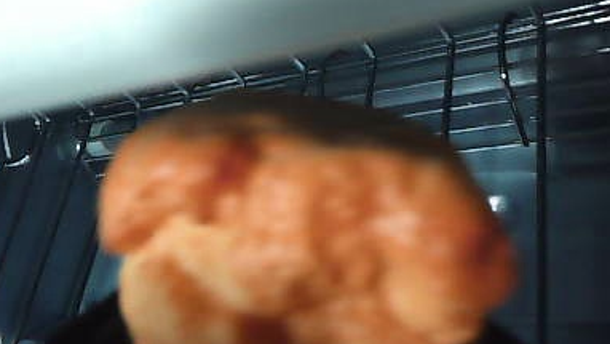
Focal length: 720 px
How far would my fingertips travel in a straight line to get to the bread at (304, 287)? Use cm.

roughly 4.2 centimetres

